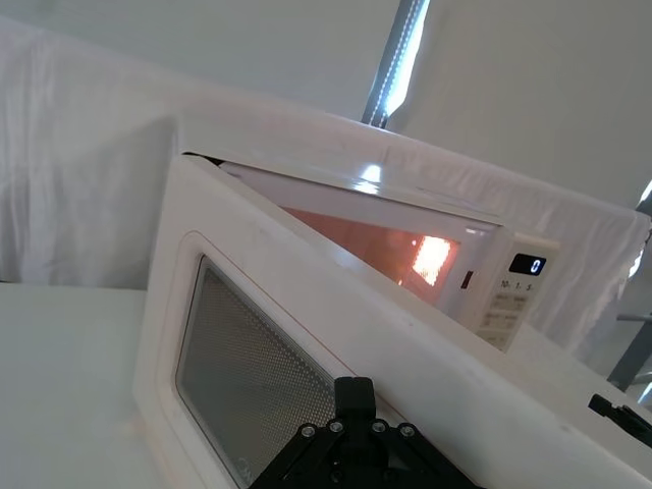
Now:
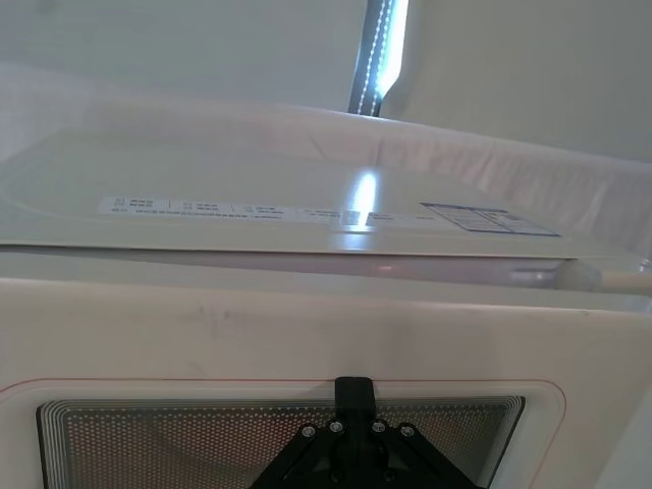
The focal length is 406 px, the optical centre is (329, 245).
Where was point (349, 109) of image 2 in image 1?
[362, 121]
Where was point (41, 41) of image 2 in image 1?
[142, 41]
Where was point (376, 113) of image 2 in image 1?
[383, 126]
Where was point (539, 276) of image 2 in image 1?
[481, 234]
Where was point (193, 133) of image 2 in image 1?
[260, 125]
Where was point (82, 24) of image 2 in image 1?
[173, 32]
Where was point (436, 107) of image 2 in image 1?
[430, 129]
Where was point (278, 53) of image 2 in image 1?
[314, 71]
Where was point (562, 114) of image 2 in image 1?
[528, 147]
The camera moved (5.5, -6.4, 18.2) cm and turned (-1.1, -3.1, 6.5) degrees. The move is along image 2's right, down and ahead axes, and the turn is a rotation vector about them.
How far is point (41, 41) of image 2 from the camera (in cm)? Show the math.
In image 1: (142, 41)
Lens distortion: small
With the camera's turn undone = (142, 41) rotated by (1.1, 3.1, -6.5) degrees = (145, 57)
Shift in x = 145 - 41 = 104 px
Pixels from centre = 145 - 329 = -184 px
Depth = (focal length * move right - pixels from centre * move ahead) / shift = (406 * 5.5 - (-184) * 18.2) / 104 = (2233 - (-3348.8)) / 104 = 5581.8 / 104 = 53.7 cm
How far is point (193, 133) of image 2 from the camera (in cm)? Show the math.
In image 1: (260, 125)
Lens distortion: small
With the camera's turn undone = (260, 125) rotated by (1.1, 3.1, -6.5) degrees = (269, 125)
Shift in x = 269 - 193 = 76 px
Pixels from centre = 269 - 329 = -60 px
Depth = (focal length * move right - pixels from centre * move ahead) / shift = (406 * 5.5 - (-60) * 18.2) / 76 = (2233 - (-1092)) / 76 = 3325 / 76 = 43.8 cm
